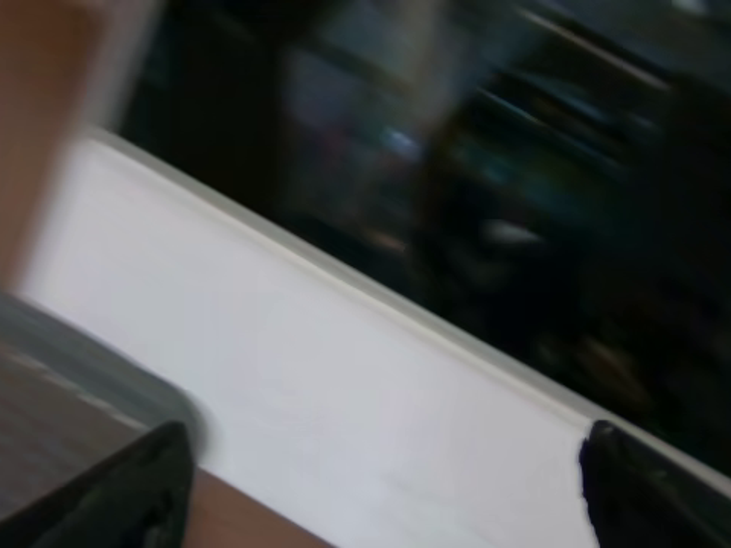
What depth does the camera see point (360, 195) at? It's 0.644 m away.
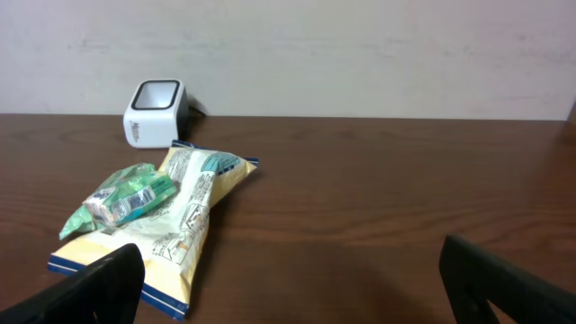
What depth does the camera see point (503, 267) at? It's 0.069 m away.
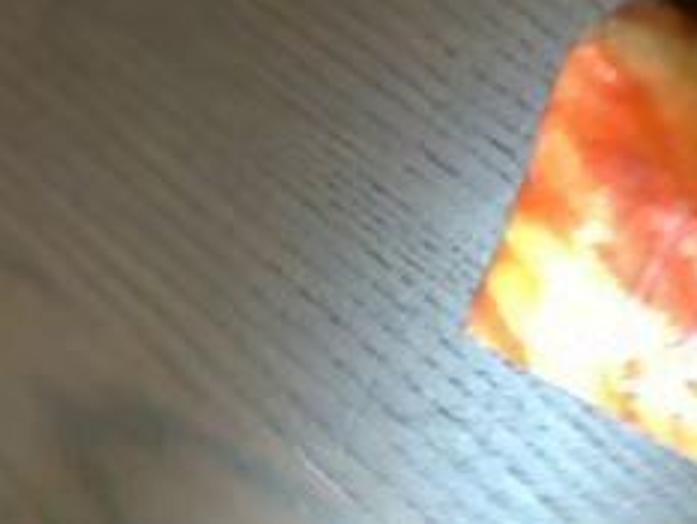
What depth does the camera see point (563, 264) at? It's 0.134 m away.
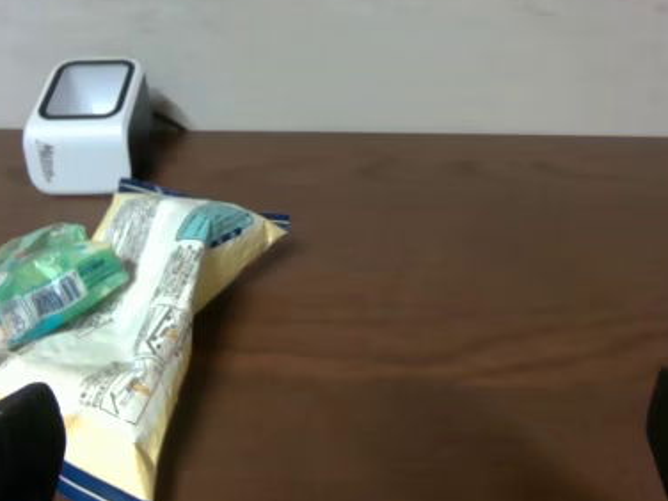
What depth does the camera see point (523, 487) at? It's 0.264 m away.
